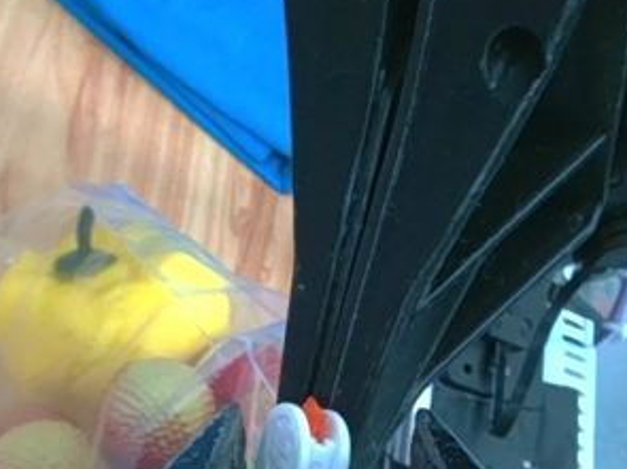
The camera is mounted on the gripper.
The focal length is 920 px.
1. hey which is further back, the spot at pixel (613, 336) or the spot at pixel (600, 234)
Answer in a sentence.
Seen from the camera, of the spot at pixel (613, 336) and the spot at pixel (600, 234) the further one is the spot at pixel (613, 336).
2. Which sits further from the lens, the spot at pixel (245, 143) or the spot at pixel (581, 363)? Answer in a sentence.
Measured from the camera, the farther of the spot at pixel (581, 363) and the spot at pixel (245, 143) is the spot at pixel (581, 363).
3. Any idea how far the spot at pixel (245, 143) is from the spot at pixel (373, 272)? Roughly is fine. Answer in a sentence.
Measured point to point, the spot at pixel (245, 143) and the spot at pixel (373, 272) are 331 mm apart.
4. The spot at pixel (543, 412) — depth? Roughly is fine. Answer in a sentence.
As far as I can tell, the spot at pixel (543, 412) is 517 mm from the camera.
